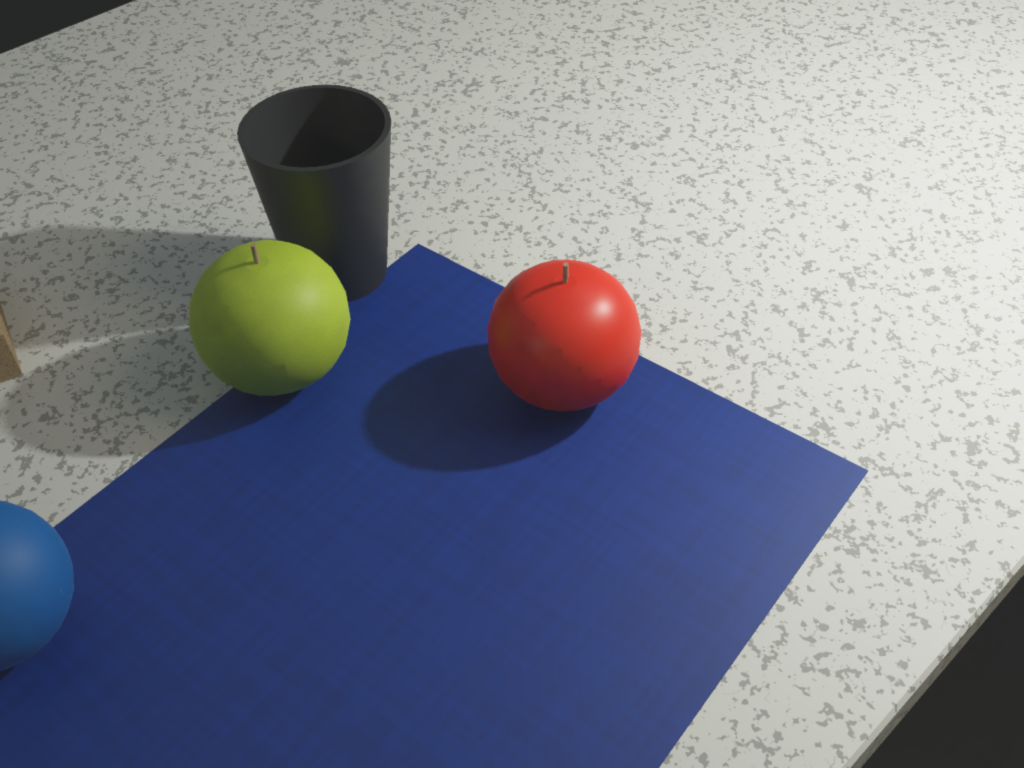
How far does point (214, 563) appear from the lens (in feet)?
1.556

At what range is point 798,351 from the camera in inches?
21.98

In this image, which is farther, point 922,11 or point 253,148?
point 922,11

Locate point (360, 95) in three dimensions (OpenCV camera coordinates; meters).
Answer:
(-0.076, -0.145, 0.557)

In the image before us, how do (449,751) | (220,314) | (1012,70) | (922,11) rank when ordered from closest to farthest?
(449,751)
(220,314)
(1012,70)
(922,11)

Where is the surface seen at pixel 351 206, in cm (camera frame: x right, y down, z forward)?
(-7.8, -8.6, 53.7)

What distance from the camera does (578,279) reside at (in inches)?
19.57

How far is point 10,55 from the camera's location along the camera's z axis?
30.37 inches

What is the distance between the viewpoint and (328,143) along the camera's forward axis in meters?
0.581

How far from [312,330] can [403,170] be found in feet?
0.655

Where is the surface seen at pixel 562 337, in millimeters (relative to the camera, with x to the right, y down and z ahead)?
(22, -20, 485)

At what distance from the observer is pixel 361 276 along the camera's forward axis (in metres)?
0.577

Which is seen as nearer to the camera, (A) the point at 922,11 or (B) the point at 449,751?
(B) the point at 449,751

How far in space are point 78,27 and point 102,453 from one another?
41.8cm

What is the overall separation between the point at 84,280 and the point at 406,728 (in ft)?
1.071

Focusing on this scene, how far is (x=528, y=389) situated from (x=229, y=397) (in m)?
0.151

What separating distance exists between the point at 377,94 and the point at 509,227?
0.545ft

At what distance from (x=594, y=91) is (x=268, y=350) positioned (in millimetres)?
334

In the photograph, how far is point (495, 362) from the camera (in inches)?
20.08

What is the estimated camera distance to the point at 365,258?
0.570m

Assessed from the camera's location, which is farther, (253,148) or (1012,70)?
(1012,70)

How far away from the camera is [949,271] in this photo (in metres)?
0.598

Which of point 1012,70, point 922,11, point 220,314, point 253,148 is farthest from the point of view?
point 922,11
